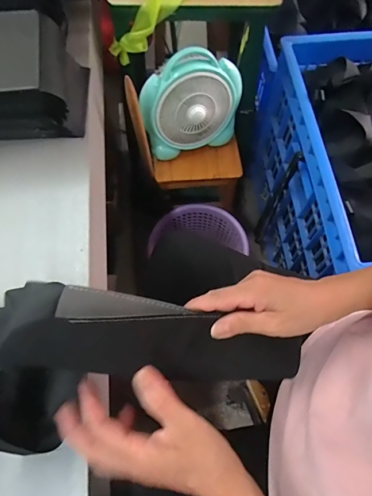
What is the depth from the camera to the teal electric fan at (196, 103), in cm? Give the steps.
Edges: (190, 46), (190, 150)
Real span parallel to the image plane ≈ 24.7 cm
Span in pixels = 150 - 46 = 104 px
Focal length ≈ 350 px
Distance from the camera = focal length · real span / span in pixels = 350 · 24.7 / 104 = 83.1 cm
